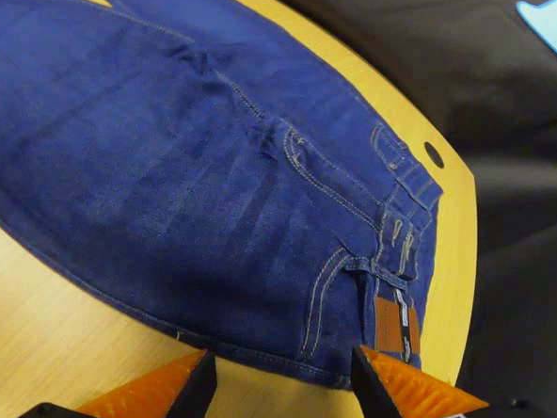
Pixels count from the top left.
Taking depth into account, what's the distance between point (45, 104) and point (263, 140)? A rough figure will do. 0.16 m
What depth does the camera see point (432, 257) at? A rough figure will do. 0.27 m
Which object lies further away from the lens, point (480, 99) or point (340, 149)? Point (480, 99)
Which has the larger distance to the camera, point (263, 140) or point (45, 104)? Point (263, 140)
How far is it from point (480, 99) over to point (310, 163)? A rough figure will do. 0.46 m
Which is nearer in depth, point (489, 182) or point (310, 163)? Point (310, 163)
